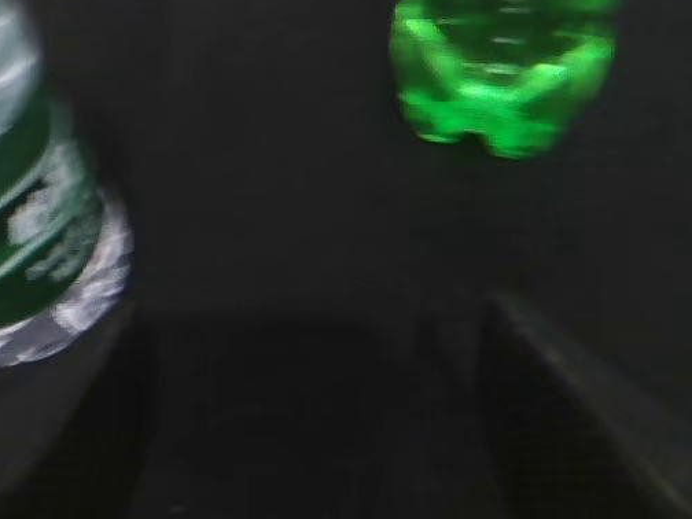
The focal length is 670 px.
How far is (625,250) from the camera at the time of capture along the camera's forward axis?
175 millimetres

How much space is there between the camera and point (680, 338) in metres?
0.16

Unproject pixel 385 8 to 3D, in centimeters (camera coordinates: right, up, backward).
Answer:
(1.3, 8.3, -21.9)

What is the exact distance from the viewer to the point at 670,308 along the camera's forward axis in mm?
168

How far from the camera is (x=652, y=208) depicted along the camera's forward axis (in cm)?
18.2

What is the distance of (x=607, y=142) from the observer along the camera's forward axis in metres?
0.19

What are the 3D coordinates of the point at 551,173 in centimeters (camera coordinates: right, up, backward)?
(5.6, 2.4, -18.6)

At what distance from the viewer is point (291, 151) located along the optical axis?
0.19m

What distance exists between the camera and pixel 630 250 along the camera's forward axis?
17.5cm

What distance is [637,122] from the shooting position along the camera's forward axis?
19.6 centimetres

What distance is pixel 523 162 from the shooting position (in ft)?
0.62

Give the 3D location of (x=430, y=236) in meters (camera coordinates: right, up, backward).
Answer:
(0.022, 0.006, -0.175)
